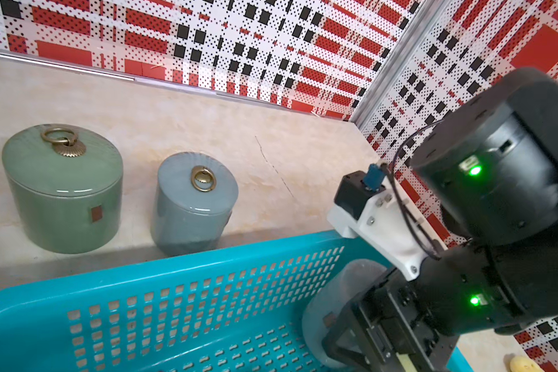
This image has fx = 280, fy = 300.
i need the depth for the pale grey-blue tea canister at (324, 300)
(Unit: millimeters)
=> 286 millimeters
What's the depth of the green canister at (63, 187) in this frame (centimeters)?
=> 22.4 centimeters
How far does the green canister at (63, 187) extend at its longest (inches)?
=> 4.4 inches
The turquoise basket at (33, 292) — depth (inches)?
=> 6.2 inches
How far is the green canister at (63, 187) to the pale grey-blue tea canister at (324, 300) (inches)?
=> 9.6 inches
